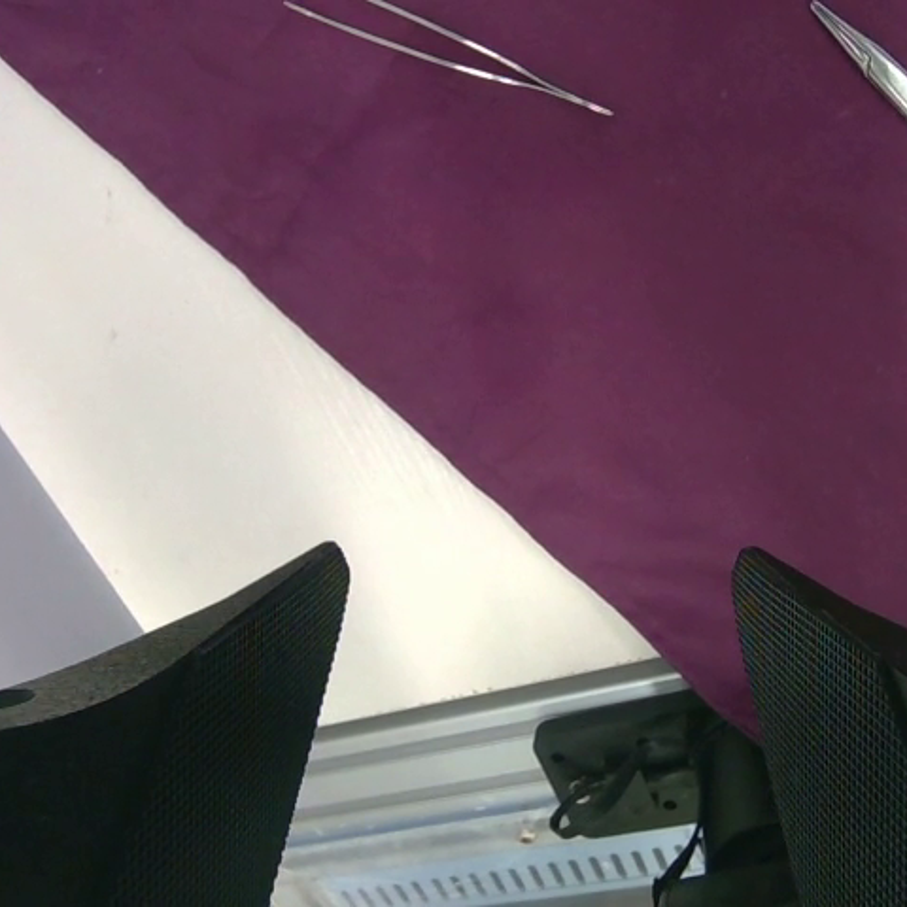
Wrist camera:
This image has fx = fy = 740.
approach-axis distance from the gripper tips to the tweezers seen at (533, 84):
0.151 metres
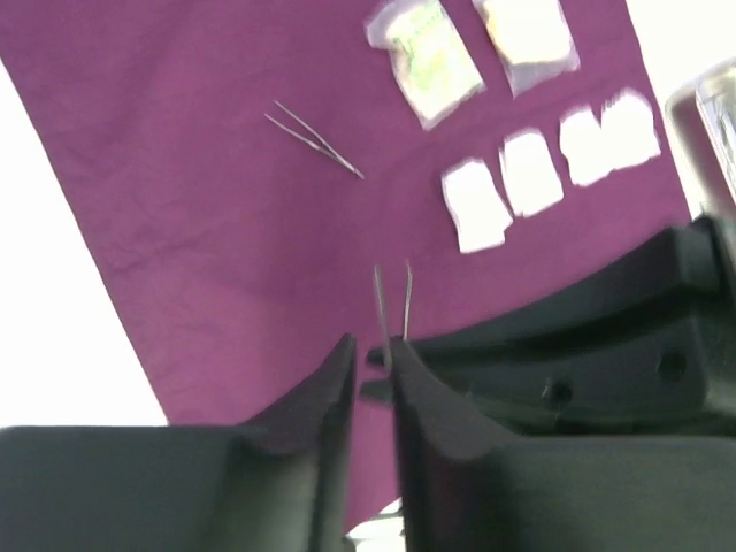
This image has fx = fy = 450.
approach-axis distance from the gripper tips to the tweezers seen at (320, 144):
0.277 metres
